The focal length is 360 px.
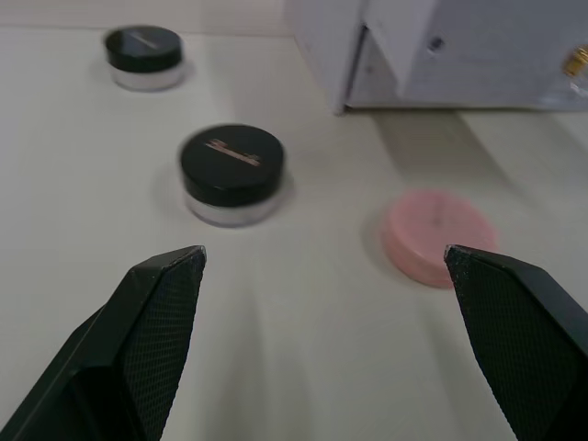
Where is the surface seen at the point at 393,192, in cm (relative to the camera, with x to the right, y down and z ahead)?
(5.7, -1.5, 20.5)

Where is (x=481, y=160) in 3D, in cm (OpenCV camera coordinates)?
(12.5, -3.8, 23.7)

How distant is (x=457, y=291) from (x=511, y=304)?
0.075 ft

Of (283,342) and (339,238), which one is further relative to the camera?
(339,238)

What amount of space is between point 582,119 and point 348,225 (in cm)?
24.4

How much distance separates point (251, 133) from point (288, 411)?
0.128 m

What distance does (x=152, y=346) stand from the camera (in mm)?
66

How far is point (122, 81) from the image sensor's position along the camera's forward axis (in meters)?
0.246

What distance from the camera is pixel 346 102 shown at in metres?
0.251

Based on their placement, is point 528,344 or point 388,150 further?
point 388,150

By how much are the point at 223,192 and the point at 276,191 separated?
0.031 m

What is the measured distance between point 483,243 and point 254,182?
110mm

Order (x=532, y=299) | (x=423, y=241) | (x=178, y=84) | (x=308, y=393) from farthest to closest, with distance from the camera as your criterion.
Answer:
(x=178, y=84)
(x=423, y=241)
(x=308, y=393)
(x=532, y=299)

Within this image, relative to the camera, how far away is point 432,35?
141 millimetres

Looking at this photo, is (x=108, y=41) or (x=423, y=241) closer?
(x=423, y=241)

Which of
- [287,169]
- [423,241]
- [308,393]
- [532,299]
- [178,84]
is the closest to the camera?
[532,299]

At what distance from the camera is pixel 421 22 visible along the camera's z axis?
141 millimetres

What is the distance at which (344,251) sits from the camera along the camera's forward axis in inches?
6.86

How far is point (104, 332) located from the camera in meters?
0.060

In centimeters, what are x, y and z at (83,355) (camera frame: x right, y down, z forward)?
(-3.4, 2.2, 5.7)

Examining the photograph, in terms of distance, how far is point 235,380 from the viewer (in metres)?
0.129

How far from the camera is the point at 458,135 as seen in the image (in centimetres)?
25.4

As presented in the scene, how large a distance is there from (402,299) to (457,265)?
67 mm
